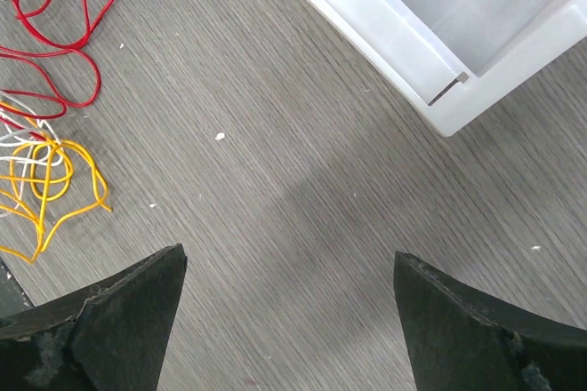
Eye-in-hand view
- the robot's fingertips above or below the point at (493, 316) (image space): above
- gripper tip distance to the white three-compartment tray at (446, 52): 0.098 m
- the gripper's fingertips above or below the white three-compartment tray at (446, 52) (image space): below
